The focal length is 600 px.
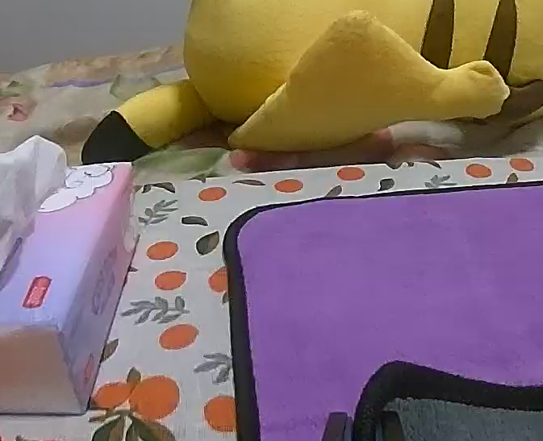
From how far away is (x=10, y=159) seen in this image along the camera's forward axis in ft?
0.845

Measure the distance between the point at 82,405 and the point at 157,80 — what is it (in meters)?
0.557

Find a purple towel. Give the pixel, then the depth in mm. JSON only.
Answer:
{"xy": [465, 276], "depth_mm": 330}

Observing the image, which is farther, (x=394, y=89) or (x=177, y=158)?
(x=177, y=158)

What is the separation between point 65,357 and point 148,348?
0.062 metres

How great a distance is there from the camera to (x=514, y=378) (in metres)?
0.258

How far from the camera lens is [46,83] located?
2.530 feet

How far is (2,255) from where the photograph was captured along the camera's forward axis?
25.0 cm

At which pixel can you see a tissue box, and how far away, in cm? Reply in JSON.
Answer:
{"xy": [22, 284], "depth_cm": 25.8}

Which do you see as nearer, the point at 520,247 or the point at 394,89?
the point at 520,247

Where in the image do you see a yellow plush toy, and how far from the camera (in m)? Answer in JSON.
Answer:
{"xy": [362, 29], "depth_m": 0.418}

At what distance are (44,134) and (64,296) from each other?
0.431 m

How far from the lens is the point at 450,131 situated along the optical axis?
21.79 inches

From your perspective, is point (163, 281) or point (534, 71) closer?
point (163, 281)

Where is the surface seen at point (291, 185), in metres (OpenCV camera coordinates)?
(0.015, -0.026, 0.449)

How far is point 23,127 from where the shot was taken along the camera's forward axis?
2.139 feet

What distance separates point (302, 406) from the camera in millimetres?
254

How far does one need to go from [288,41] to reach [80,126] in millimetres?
282

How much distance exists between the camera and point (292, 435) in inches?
9.46

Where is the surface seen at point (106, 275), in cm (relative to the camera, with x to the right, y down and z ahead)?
(-8.8, 2.7, 31.2)
